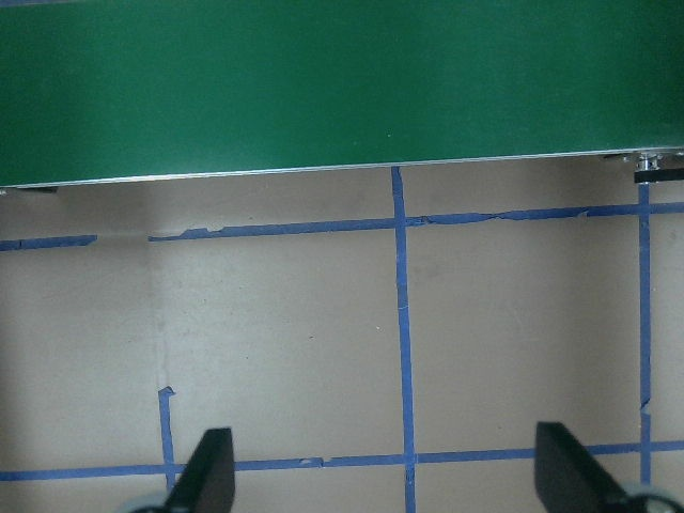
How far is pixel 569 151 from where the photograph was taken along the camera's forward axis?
40.7 cm

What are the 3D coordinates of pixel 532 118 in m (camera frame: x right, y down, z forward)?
(0.153, -0.113, 0.406)

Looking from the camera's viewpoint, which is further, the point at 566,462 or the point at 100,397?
the point at 100,397

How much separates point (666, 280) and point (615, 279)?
0.051 meters

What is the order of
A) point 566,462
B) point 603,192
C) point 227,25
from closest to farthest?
point 566,462 < point 227,25 < point 603,192

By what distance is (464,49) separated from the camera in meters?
0.403

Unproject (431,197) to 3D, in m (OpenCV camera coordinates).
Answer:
(0.084, -0.058, 0.488)

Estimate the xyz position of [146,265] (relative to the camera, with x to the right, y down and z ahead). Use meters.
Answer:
(-0.201, 0.010, 0.498)

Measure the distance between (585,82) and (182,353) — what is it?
0.448 m

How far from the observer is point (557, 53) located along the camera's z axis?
403 millimetres

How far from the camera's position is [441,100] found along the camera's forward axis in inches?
15.96

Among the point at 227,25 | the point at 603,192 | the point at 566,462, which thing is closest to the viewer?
the point at 566,462

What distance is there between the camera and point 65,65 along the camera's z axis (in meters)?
0.402

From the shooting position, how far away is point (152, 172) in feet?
1.339

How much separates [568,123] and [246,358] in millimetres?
369

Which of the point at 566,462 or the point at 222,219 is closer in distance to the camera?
the point at 566,462

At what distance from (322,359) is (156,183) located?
0.243 meters

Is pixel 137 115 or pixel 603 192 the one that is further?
pixel 603 192

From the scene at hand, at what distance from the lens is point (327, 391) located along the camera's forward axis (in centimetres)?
50.5

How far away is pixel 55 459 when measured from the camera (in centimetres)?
51.5

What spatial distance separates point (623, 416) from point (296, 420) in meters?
0.334

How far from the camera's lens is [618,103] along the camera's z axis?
0.405m

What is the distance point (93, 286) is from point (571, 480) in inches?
19.36
